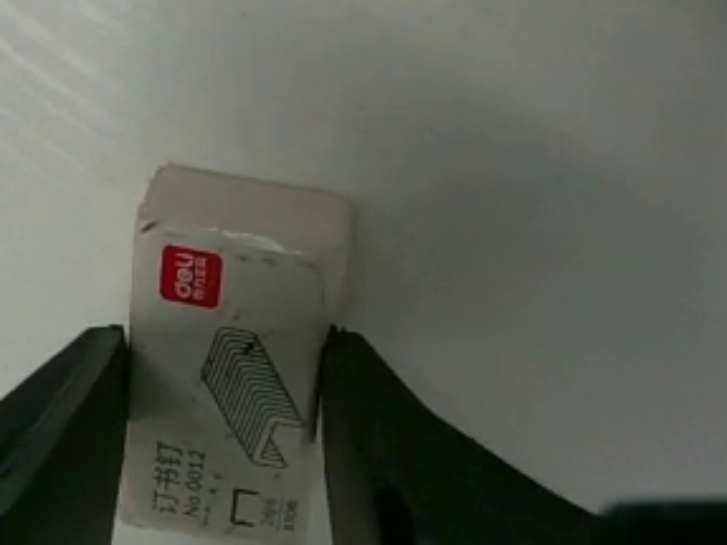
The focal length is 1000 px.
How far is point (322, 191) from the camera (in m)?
0.15
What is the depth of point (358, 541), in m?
0.10
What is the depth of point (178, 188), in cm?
14.2
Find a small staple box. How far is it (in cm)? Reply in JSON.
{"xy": [236, 269], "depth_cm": 13.4}
